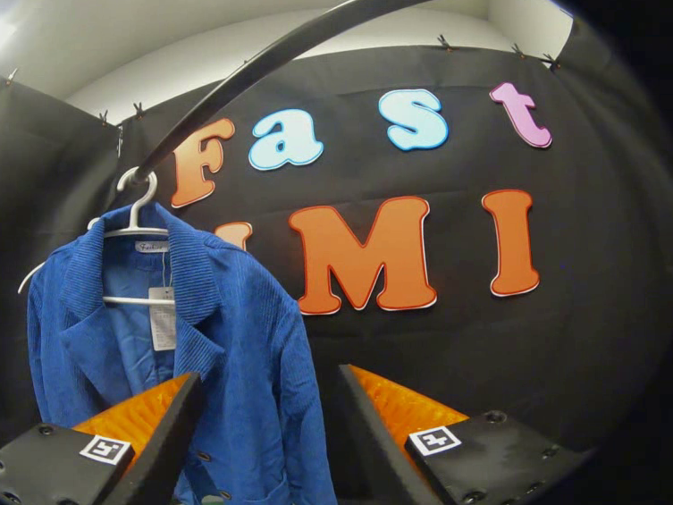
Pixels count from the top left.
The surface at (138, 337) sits 11.3 in from the camera.
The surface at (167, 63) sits 52.0 in from the camera.
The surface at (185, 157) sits 32.4 in from the camera.
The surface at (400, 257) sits 27.1 in from the camera.
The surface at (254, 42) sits 49.3 in from the camera.
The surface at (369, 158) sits 28.3 in from the camera.
